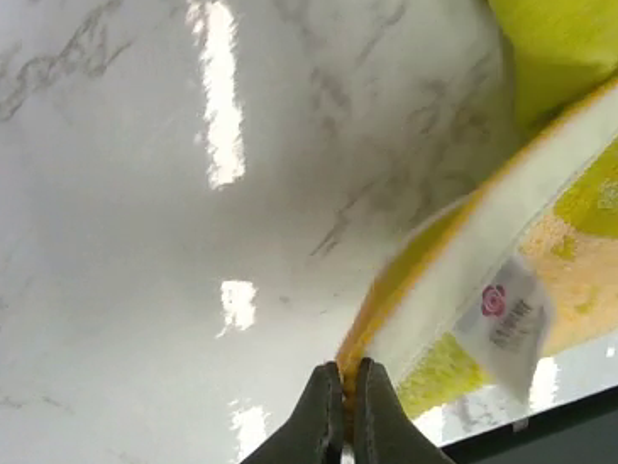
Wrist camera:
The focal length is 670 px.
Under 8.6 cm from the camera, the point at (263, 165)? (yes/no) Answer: no
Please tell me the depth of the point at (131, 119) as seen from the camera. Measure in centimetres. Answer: Somewhere near 16.9 cm.
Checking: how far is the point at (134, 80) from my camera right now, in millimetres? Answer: Somewhere near 166 mm.
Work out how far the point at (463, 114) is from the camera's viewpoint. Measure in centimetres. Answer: 20.8 cm from the camera.
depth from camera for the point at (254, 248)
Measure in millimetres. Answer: Looks like 193 mm.
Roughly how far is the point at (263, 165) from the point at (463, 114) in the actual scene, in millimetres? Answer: Looks like 67 mm.
